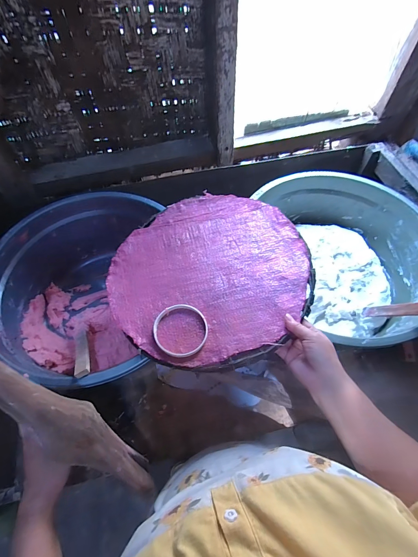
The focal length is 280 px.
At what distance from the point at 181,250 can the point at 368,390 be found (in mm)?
502

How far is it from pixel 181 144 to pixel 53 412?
2.361ft

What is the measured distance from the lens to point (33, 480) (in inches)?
11.97

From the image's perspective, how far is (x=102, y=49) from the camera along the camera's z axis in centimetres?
59.5

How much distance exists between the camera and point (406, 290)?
0.606 metres

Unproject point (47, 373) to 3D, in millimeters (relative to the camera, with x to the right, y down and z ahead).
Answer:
(-278, 165, 454)

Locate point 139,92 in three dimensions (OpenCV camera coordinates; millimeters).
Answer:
(-164, -433, 674)

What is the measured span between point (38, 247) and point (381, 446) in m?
0.720

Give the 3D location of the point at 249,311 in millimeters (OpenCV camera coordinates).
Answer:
(67, 57, 459)

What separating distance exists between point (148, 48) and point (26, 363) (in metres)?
0.675

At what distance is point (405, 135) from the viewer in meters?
0.842

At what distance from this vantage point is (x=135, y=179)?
854 millimetres

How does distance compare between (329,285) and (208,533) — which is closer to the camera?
(208,533)

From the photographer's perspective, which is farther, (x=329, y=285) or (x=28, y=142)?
(x=28, y=142)

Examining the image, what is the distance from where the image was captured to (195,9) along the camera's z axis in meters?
0.573

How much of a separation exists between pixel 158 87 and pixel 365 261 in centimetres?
62.9

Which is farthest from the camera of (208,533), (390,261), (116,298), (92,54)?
(390,261)

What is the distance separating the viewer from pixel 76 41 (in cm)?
57.7

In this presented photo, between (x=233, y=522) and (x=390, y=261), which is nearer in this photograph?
(x=233, y=522)

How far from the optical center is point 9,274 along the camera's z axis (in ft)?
1.839

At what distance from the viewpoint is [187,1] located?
56.3cm

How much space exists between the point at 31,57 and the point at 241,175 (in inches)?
23.63

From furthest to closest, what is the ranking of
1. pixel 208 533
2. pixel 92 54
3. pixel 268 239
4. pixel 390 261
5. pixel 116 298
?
pixel 390 261 → pixel 92 54 → pixel 268 239 → pixel 116 298 → pixel 208 533
